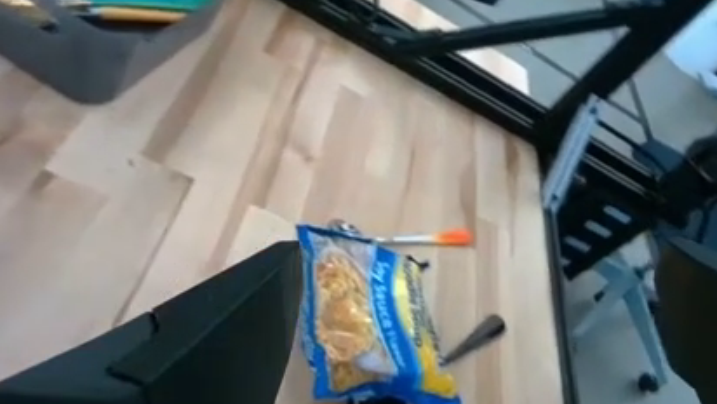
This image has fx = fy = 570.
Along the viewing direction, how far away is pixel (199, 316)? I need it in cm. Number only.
7.8
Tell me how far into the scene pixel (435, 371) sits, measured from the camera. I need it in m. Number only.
0.397
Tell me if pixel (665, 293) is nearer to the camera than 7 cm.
nope
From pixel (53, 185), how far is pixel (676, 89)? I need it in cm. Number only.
418.2
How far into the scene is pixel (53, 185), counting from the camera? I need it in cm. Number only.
39.7
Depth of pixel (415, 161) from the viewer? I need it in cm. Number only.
59.0
